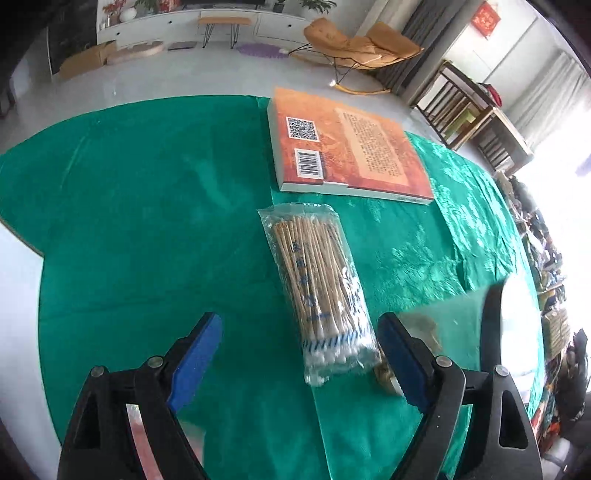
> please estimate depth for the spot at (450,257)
about 10.2 inches
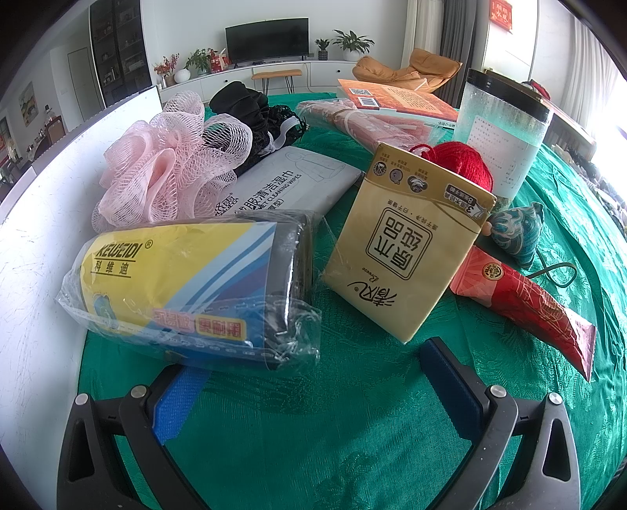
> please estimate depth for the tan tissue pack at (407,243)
about 3.7 inches
